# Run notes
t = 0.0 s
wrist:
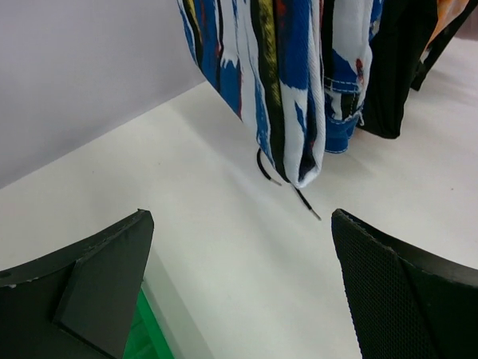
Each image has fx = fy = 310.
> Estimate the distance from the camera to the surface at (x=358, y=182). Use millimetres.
440 mm.
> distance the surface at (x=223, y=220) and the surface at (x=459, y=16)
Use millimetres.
389 mm.
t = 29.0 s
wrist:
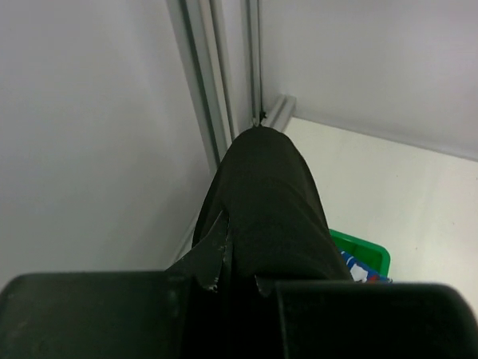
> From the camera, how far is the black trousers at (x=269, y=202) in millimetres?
130 mm.
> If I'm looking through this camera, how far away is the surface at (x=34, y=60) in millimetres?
235 mm.
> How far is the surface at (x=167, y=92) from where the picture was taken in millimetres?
366 mm.
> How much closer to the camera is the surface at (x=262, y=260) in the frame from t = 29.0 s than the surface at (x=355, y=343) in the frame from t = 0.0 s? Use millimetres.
226 mm.
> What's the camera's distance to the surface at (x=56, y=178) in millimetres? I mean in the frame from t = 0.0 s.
557 mm.
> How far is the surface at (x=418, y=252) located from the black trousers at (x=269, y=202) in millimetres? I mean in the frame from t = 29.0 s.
493 mm.
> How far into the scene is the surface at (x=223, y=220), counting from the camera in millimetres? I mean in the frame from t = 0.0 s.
439 mm.
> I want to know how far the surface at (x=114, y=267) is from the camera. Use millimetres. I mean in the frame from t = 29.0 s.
389 mm.
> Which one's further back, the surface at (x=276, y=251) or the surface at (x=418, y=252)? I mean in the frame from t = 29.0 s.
The surface at (x=418, y=252).
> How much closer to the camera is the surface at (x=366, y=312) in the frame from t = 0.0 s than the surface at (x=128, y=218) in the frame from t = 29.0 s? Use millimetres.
277 mm.
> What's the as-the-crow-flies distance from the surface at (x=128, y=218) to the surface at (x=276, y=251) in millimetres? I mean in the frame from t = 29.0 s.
328 mm.
